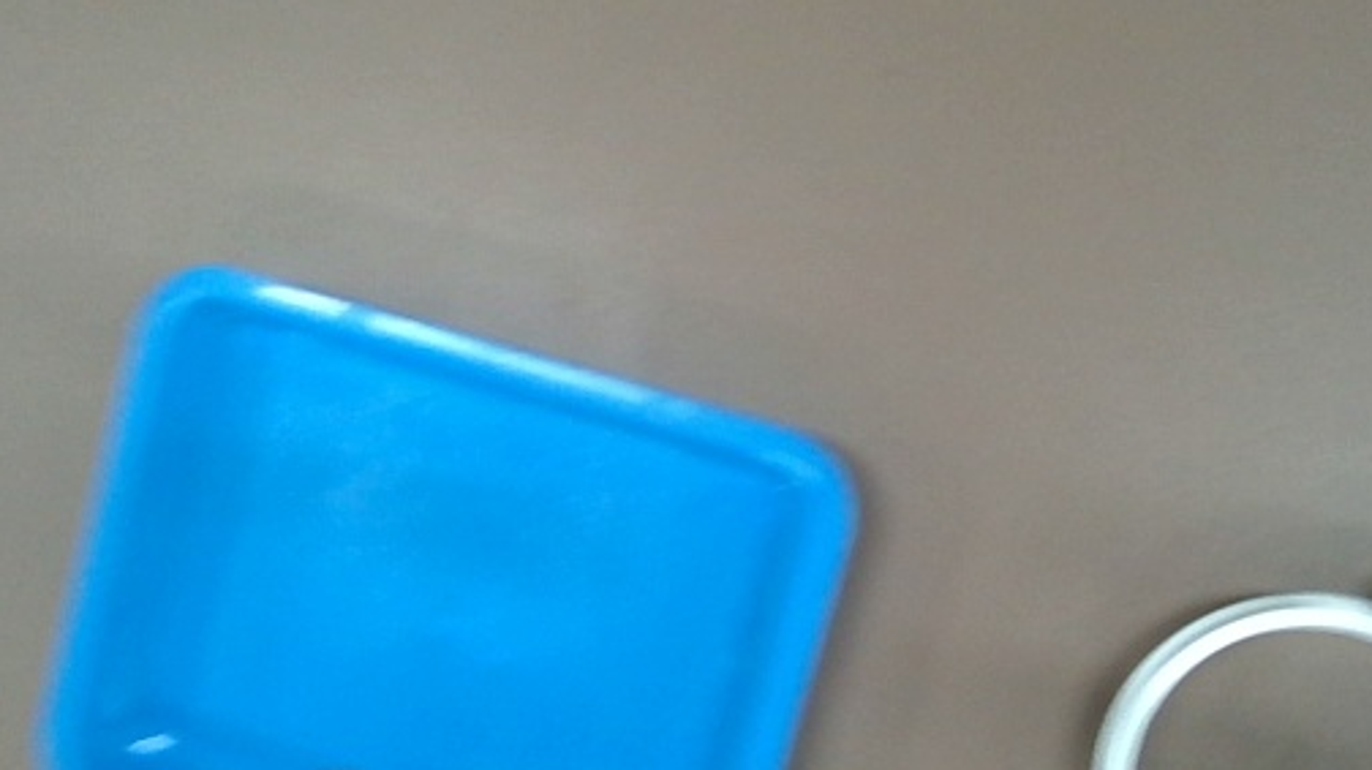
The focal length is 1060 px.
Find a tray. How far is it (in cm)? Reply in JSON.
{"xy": [461, 589], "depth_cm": 48.0}
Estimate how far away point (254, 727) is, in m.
0.498
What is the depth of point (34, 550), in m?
0.512
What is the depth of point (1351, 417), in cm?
42.6
